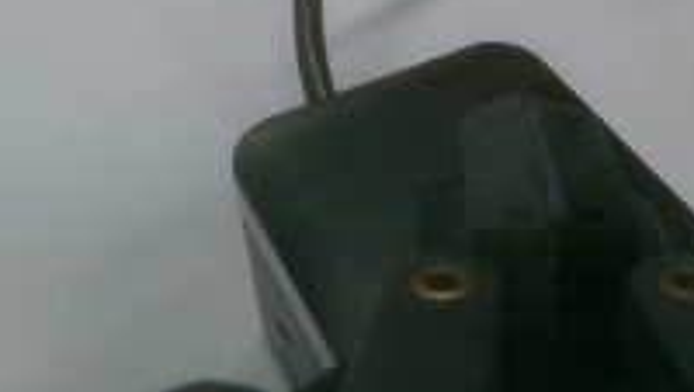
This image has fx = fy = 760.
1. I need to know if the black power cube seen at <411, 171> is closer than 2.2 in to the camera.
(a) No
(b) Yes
a
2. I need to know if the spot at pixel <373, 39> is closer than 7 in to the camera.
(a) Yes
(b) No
b
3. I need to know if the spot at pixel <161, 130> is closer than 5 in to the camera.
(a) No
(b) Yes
a
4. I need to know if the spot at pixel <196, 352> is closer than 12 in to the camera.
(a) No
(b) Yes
b
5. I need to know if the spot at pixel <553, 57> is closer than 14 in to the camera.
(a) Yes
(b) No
a
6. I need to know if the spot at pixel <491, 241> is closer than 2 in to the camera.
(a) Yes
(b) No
b
